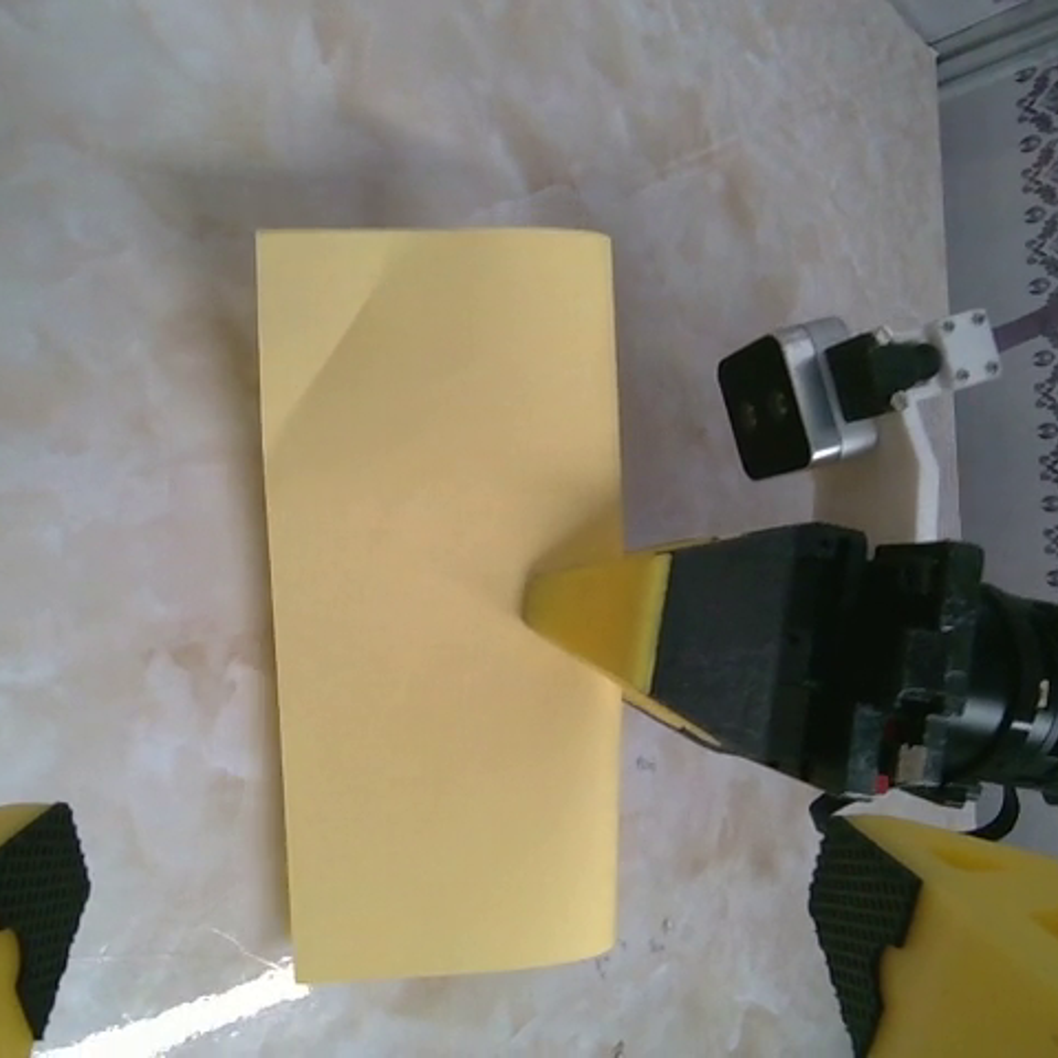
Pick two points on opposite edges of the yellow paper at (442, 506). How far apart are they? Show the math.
Physical size: about 19.9 cm
Endpoints: (432, 233), (461, 970)
Size in pixels = sqrt((461 - 432)^2 + (970 - 233)^2) = 738 px
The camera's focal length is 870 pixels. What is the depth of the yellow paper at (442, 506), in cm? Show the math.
Distance = focal length * physical size / size in pixels = 870 * 19.9 / 738 = 23.5 cm
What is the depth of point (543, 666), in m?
0.24
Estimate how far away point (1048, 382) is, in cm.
69.4
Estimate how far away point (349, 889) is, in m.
0.23
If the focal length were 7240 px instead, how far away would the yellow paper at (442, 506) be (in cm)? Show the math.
Distance = focal length * physical size / size in pixels = 7240 * 19.9 / 738 = 195.2 cm
